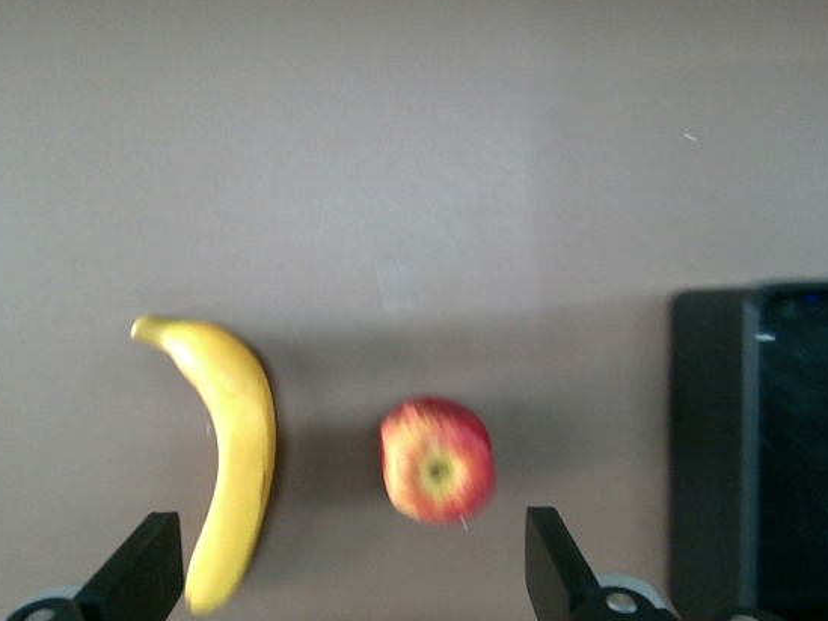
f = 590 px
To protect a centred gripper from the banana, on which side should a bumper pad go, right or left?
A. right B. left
B
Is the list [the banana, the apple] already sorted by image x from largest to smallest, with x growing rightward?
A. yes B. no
B
